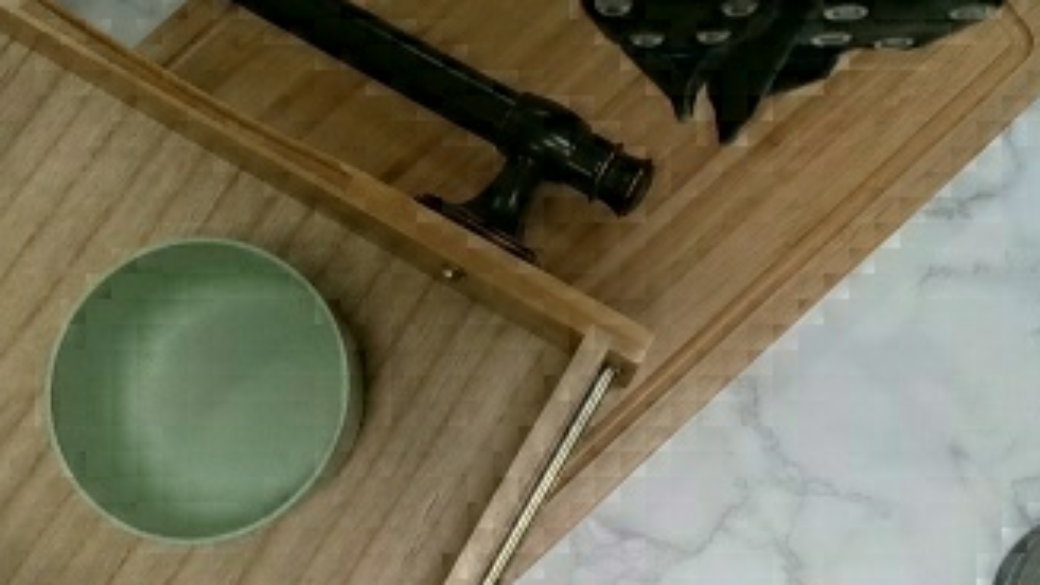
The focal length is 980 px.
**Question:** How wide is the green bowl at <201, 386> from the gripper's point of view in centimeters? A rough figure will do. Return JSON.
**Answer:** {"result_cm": 11}

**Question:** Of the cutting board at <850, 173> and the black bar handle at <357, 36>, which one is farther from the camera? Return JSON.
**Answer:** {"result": "cutting board"}

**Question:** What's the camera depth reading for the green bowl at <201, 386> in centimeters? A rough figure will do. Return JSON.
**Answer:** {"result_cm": 42}

